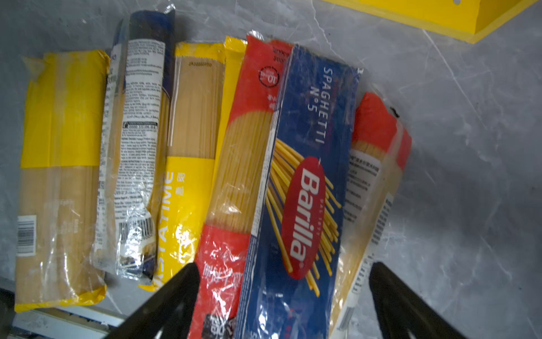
Does the gripper's current heading miss the spaghetti box @ 302,176 by a distance exceeding 10 millimetres? Answer: Yes
The spaghetti box @ 302,176 is the destination. Which way should the yellow bag @ 58,176 be pushed: left or right? Answer: right
Horizontally, relative to the red bag @ 234,152, is the yellow bag @ 58,176 left or right in the picture? Answer: left
Hey, the gripper's getting a bit close to the PASTATIME bag @ 188,181 — which way should it scoot sideways to back off? Answer: right
If the robot picked up the navy bag @ 132,152, would it need to carry it left or right to reach the red bag @ 234,152? Answer: right
Would a 50 millimetres advance of the gripper push its fingertips past the spot where they're even with the yellow bag @ 58,176? Answer: No
